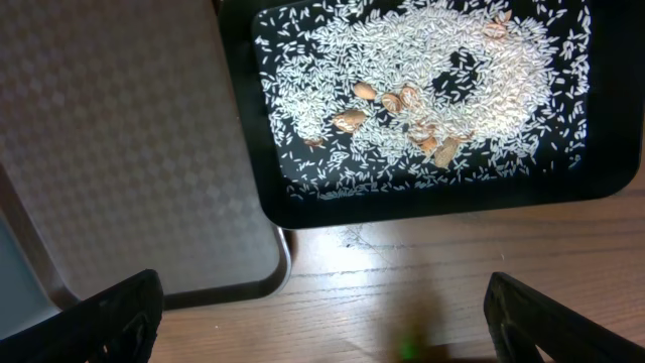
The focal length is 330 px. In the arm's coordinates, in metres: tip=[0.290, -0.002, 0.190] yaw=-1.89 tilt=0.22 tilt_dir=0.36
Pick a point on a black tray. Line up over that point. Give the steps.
Black tray: pixel (606, 170)
Spot straight below the gripper: (351, 161)
Offset right in the image: about 0.195 m
Offset up in the image: about 0.003 m
Image right, in the arm's axes = (cos(yaw), sin(yaw)) = (cos(-1.89), sin(-1.89)) = (-0.314, -0.949)
Image up, in the arm's axes = (-sin(yaw), cos(yaw)) = (0.949, -0.314)
Move = offset right * image right + offset up * image up = 0.195 * (-0.314, -0.949) + 0.003 * (0.949, -0.314) = (-0.058, -0.186) m
Goal = tip + move = (0.290, -0.002) + (-0.058, -0.186) = (0.232, -0.188) m
Length of the move = sqrt((-0.058)^2 + (-0.186)^2) = 0.195 m
Lined up already (within 0.02 m)? 0.195 >= 0.02, so no
